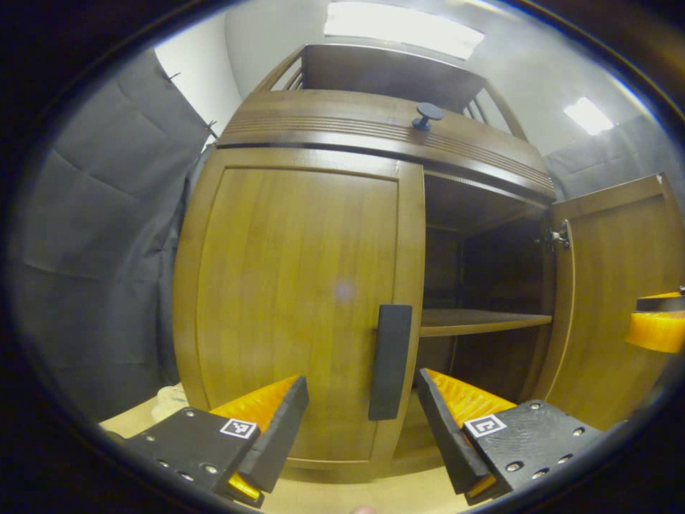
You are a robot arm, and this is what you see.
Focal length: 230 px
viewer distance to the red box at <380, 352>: no red box in view
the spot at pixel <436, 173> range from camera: 74 mm
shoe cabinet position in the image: <391, 135>
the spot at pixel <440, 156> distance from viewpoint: 72 mm
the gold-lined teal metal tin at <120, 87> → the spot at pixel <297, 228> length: gold-lined teal metal tin not visible
